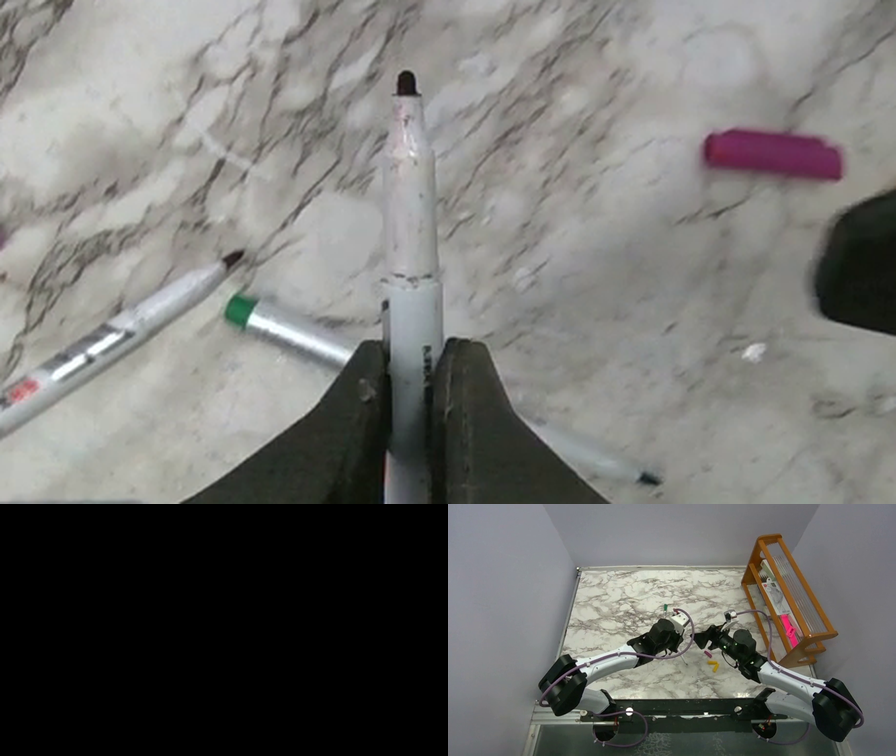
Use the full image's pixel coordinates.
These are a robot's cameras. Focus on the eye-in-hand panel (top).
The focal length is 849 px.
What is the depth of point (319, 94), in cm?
26.1
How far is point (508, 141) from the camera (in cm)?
26.2
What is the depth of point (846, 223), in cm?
8.3
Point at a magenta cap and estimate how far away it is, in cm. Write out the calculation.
Pixel: (776, 157)
Edges: (703, 144), (843, 161)
Size in the image = sqrt((843 - 703)^2 + (161 - 144)^2) = 141 px
Actual size: about 4.3 cm
Distance from the camera = focal length * actual size / size in the image = 849 * 4.3 / 141 = 25.9 cm
